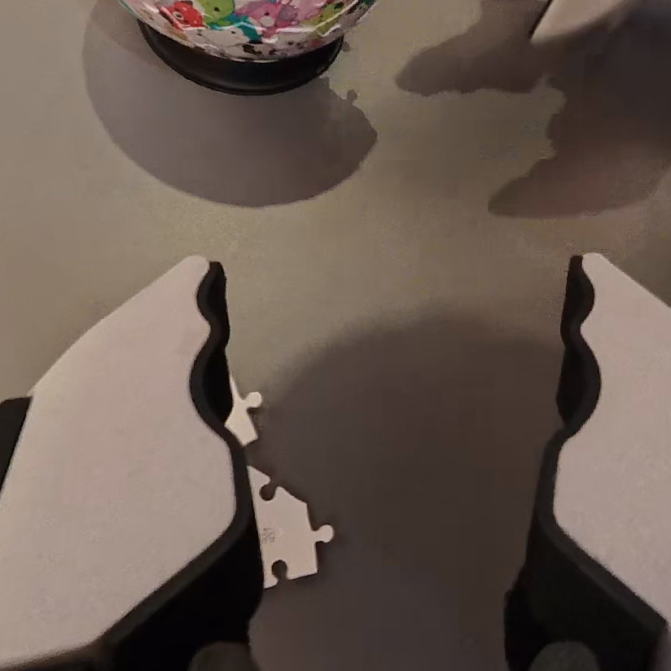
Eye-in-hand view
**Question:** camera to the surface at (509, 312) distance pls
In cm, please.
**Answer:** 27.1

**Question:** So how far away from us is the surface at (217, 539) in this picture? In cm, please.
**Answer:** 7.3

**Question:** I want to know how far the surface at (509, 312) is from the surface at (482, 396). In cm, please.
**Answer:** 3.9

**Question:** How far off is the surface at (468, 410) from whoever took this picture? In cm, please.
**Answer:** 25.6

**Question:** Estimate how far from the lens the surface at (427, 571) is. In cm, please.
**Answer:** 23.6

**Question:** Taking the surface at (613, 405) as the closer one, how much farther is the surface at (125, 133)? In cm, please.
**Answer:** 18.8

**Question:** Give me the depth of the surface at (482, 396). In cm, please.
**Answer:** 25.8

